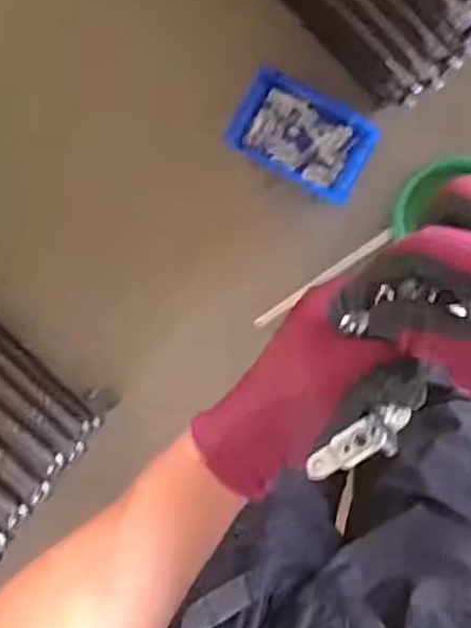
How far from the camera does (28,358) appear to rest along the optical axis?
1.33 meters

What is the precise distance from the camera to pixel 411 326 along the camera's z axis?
322 mm

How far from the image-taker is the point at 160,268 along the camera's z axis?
145.5cm

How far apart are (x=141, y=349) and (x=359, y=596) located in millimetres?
936

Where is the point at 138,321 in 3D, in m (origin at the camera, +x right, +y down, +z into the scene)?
(-0.203, 0.015, 1.447)

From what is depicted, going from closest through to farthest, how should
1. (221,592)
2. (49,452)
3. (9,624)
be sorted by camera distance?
(9,624)
(221,592)
(49,452)

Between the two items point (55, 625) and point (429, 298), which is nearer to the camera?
point (429, 298)

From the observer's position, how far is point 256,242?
1380mm

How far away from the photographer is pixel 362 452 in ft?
1.24

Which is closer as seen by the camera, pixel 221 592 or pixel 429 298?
pixel 429 298

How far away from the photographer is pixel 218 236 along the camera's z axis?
1.40m

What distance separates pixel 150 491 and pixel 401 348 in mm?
152

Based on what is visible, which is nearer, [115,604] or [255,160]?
[115,604]

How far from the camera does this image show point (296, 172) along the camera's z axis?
51.82 inches

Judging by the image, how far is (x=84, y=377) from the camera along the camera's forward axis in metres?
1.49

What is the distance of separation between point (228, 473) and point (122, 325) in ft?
3.64

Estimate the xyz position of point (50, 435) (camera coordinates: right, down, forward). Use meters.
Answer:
(-0.305, 0.201, 1.154)

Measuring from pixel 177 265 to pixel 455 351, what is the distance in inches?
45.62

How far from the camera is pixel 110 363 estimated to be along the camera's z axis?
1468 mm

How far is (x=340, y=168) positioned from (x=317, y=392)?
99.0 cm

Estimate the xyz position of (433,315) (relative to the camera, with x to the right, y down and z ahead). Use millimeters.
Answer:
(95, 0, 315)

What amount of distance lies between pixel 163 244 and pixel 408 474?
83.1 cm

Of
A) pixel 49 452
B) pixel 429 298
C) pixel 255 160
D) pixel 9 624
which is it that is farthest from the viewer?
pixel 255 160
